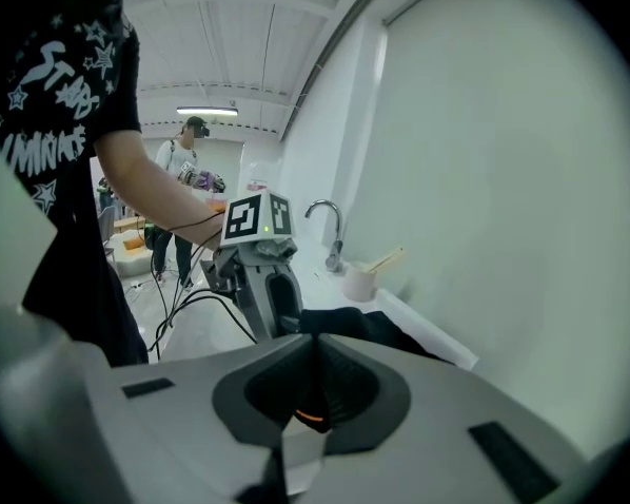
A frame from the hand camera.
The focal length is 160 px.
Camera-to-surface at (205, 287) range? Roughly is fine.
0.35 m
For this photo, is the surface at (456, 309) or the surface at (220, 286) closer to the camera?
The surface at (220, 286)
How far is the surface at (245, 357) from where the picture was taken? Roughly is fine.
0.07 m
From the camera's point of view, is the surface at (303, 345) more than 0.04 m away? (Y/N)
Y
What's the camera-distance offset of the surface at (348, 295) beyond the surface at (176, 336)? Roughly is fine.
0.23 m
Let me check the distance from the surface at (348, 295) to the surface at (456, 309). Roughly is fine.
0.30 m
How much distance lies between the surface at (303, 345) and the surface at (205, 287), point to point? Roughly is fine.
0.37 m
